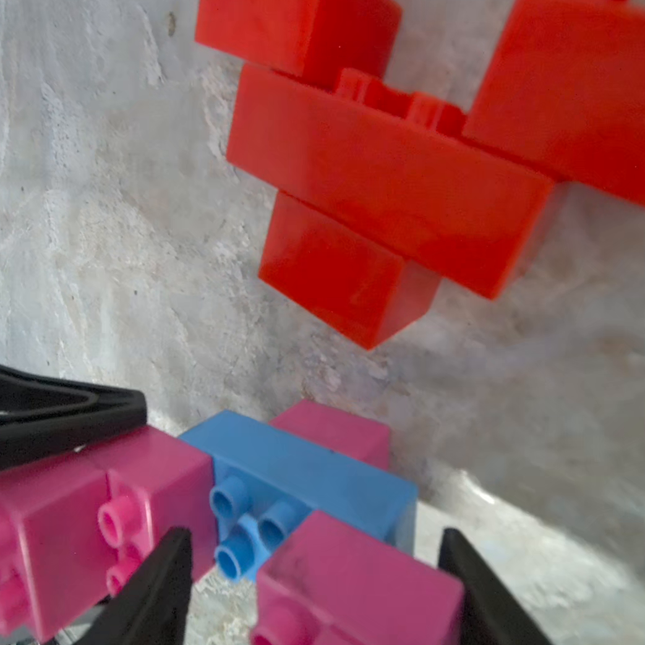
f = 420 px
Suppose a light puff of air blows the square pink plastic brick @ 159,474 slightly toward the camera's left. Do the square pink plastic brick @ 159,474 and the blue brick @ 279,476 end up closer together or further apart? further apart
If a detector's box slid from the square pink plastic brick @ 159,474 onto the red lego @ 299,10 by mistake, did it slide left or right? right
